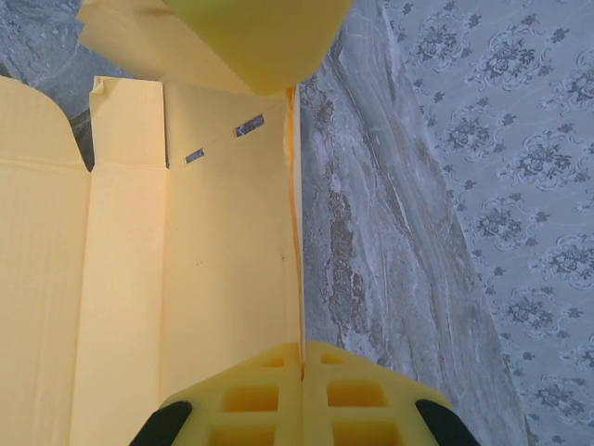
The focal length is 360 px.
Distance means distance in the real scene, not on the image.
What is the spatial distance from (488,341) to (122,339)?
0.41m

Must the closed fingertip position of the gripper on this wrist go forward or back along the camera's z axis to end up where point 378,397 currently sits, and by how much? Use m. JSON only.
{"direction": "back", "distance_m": 0.025}

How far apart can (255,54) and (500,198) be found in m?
0.44

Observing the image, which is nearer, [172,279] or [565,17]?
[172,279]

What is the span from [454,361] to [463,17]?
38.0cm

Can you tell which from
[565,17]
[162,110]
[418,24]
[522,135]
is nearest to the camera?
[162,110]

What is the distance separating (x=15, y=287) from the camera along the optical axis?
159 mm

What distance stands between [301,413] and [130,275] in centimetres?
15.7

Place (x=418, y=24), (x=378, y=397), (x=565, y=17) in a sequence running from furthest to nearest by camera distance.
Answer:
(x=418, y=24) → (x=565, y=17) → (x=378, y=397)

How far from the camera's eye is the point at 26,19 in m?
0.19

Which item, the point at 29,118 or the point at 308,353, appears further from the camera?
the point at 29,118

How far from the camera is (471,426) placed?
0.37 m

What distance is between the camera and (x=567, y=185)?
381mm

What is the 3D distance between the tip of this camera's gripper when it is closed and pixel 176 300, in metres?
0.12

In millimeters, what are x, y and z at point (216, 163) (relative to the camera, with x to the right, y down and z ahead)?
(-39, -29, 175)

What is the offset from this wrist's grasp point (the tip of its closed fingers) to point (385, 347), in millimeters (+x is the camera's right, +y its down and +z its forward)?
(75, 74, 223)

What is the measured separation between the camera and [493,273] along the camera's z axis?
0.46m

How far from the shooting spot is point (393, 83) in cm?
41.8

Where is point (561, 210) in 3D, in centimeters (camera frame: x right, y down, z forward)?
(28.7, -1.4, 39.2)

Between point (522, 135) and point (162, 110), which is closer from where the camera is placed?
point (162, 110)

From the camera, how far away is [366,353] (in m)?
0.30

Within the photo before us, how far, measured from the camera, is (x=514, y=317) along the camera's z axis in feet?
1.50

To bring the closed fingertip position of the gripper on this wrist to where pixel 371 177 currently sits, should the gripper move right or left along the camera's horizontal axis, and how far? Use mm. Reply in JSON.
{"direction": "right", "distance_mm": 71}

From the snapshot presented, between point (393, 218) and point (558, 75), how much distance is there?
0.22m

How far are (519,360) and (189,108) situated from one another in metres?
0.51

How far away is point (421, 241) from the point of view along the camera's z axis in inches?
15.24

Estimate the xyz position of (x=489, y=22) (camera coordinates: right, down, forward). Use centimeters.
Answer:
(20.8, -21.8, 39.0)
